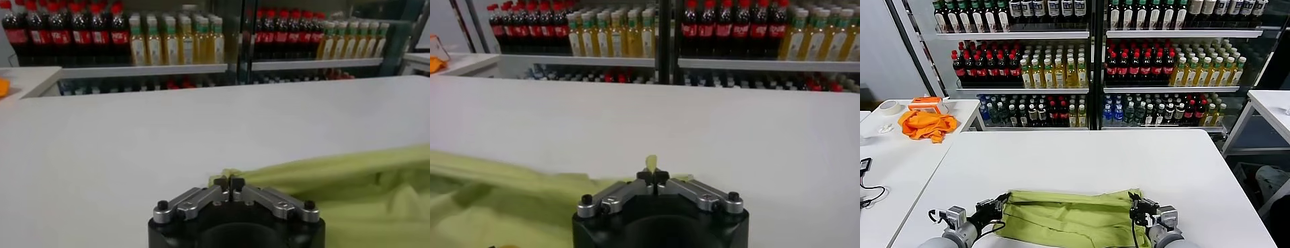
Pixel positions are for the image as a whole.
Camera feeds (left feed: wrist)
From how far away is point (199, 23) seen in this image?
0.98m

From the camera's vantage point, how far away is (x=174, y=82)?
114.0cm

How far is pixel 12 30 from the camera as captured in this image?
0.80 m

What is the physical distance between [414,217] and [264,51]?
3.313ft

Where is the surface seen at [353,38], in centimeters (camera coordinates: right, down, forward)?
(76.5, -48.7, 121.1)

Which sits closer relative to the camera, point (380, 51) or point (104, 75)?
point (104, 75)

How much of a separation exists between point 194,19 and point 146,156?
0.88m

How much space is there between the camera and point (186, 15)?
3.413ft

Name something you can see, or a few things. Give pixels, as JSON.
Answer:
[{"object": "cloth", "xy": [350, 185]}]

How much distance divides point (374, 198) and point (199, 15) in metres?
1.05

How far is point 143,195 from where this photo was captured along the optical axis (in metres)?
0.25

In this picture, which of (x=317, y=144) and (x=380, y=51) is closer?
(x=317, y=144)

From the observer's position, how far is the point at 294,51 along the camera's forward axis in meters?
1.16

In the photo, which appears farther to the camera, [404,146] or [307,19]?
[307,19]

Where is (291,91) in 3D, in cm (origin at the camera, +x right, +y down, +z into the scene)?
(19.4, -9.2, 56.3)

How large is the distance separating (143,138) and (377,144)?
0.38 meters

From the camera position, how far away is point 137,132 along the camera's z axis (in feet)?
1.20

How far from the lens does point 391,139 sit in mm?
380
